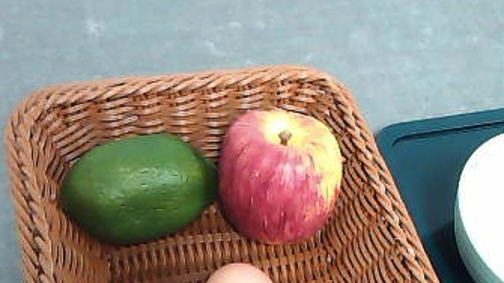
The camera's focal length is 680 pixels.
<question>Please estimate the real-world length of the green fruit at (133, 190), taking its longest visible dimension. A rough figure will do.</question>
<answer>0.08 m end to end.</answer>
